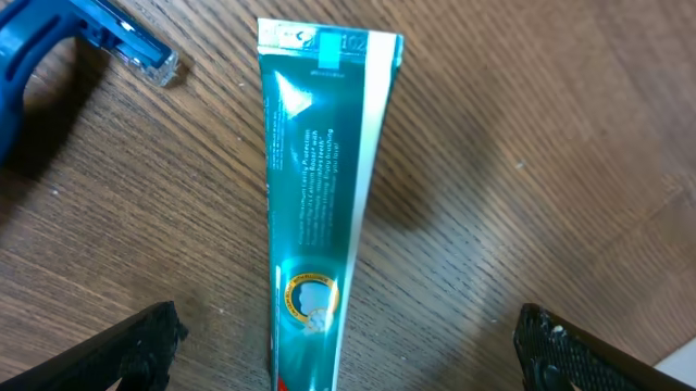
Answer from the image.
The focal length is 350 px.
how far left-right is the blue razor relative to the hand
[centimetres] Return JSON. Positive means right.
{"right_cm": -5.9}
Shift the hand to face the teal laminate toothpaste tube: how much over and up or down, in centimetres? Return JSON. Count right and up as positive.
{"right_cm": -0.4, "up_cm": 6.3}
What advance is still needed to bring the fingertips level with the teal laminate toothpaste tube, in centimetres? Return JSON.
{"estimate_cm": 1.8}
